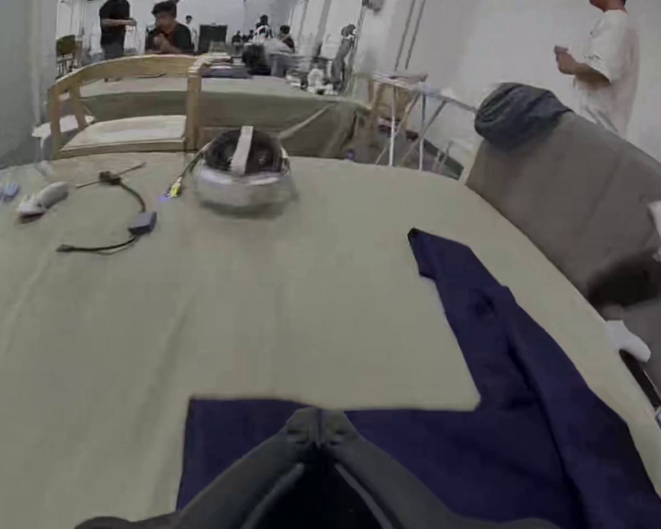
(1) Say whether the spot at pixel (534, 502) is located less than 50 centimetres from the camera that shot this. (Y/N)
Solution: Y
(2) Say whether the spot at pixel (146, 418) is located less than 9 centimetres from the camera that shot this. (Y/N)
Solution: N
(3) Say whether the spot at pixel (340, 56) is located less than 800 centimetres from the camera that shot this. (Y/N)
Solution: Y
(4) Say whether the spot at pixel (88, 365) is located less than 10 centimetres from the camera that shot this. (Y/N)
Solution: N
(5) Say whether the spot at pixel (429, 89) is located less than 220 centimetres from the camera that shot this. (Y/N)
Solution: Y
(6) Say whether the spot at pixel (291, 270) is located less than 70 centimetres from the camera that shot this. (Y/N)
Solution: Y
